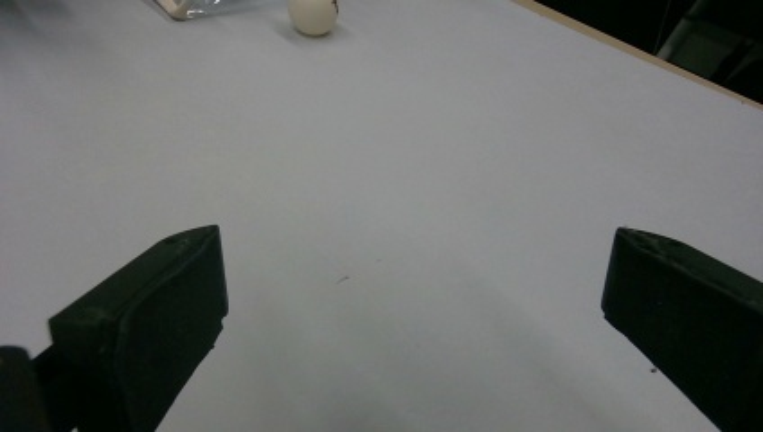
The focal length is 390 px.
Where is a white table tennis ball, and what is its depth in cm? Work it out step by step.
Position in the image: (308, 22)
Opposite edges: (292, 18), (335, 18)
Size in pixels = 335 - 292 = 43 px
Physical size ≈ 3.3 cm
Depth = focal length * physical size / size in pixels = 390 * 3.3 / 43 = 29.9 cm
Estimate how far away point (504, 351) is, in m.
0.16
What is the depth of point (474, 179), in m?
0.23
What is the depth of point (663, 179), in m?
0.25
